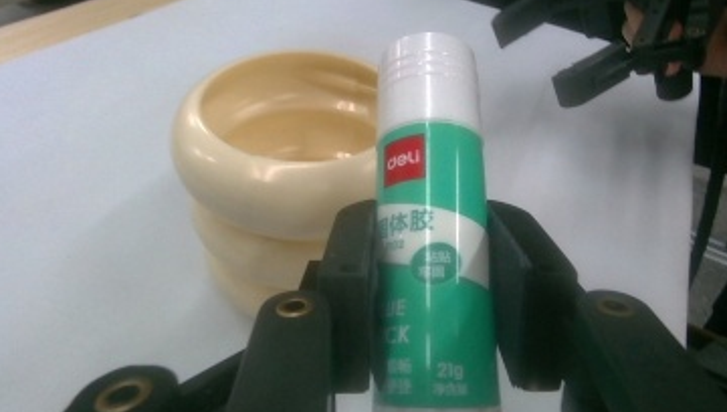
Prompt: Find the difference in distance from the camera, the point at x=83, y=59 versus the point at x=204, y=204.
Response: 19.7 centimeters

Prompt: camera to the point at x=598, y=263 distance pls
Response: 25.4 centimeters

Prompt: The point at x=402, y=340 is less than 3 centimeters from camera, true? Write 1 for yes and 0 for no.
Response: 0

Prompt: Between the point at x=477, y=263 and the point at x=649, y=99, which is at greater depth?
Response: The point at x=649, y=99

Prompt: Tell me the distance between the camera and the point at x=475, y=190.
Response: 8.0 centimeters

